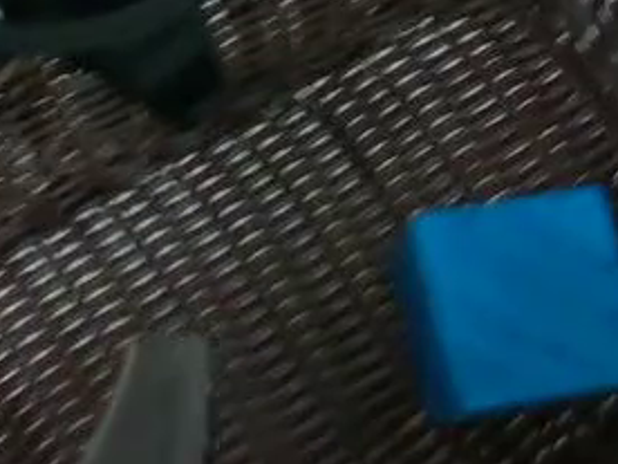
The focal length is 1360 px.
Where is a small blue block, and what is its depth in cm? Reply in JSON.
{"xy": [513, 288], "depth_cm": 39.0}
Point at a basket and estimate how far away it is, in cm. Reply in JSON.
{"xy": [502, 7], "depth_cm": 49.3}
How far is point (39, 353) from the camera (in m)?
0.441
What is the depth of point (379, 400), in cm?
43.0
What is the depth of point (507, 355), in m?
0.382
